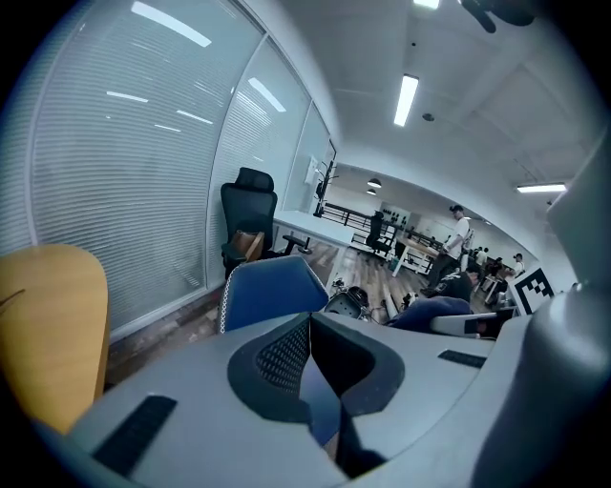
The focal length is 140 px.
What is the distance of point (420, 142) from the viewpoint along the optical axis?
2.388 metres

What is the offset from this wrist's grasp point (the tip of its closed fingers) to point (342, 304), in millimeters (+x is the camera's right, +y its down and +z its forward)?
(366, 573, 1276)

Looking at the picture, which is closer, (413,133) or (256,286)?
(256,286)

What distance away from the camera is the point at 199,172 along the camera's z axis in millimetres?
743

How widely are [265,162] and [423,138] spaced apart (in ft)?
11.812

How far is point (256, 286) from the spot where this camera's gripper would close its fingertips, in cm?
31.9

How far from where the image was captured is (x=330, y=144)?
2.665 metres

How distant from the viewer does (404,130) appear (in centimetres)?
236.9

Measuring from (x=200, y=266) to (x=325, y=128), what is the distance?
2662 millimetres

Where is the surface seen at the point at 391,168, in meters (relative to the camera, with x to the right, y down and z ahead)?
(2.066, -1.806, 2.934)

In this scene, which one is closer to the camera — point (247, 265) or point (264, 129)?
point (247, 265)

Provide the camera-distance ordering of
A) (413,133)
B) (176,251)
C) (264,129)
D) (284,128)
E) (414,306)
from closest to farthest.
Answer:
(414,306), (176,251), (264,129), (284,128), (413,133)

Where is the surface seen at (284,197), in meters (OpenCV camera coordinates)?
(-0.276, -0.588, 1.799)

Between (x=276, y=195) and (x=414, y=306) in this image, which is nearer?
(x=414, y=306)

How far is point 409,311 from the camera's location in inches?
7.38

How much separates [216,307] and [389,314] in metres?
1.795

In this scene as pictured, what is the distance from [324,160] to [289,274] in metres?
2.707

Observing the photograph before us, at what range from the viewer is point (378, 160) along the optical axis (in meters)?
2.983

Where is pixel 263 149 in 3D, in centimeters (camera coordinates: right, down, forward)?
(-38.6, -85.9, 115.0)

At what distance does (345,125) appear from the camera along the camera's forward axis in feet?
9.344

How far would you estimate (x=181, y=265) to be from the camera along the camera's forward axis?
33.63 inches

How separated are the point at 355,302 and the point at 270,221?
3.717ft

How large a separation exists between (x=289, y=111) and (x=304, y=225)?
123.7 cm

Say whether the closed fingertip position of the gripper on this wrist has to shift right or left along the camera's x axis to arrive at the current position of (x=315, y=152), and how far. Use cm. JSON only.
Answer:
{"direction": "right", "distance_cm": 15.3}

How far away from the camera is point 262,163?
1.217 m

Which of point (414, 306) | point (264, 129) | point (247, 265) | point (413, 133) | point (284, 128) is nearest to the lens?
point (414, 306)

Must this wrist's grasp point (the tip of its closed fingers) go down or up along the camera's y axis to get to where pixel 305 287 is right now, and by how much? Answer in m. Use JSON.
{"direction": "down", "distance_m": 0.113}
